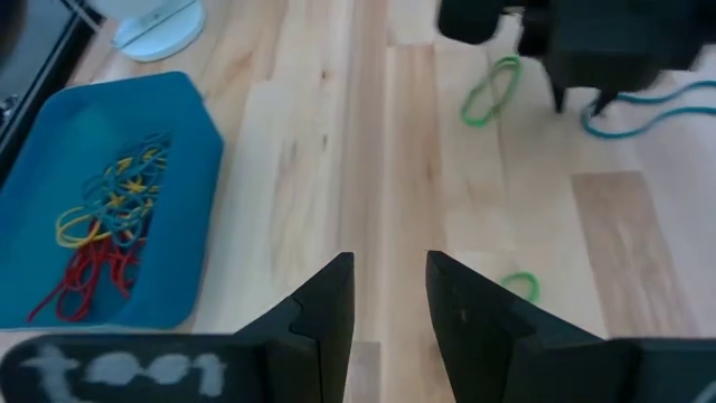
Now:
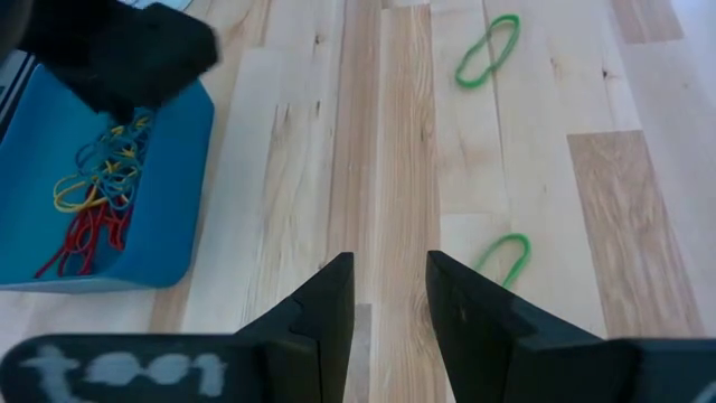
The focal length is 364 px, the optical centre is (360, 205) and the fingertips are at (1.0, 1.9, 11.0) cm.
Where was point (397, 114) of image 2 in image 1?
[404, 150]
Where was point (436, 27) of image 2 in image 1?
[441, 65]
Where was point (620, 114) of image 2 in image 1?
[622, 157]
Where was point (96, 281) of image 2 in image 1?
[101, 327]
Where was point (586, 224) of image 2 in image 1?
[592, 263]
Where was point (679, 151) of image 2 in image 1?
[680, 194]
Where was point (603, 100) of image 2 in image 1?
[605, 143]
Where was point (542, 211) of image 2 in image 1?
[548, 249]
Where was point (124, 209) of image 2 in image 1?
[128, 246]
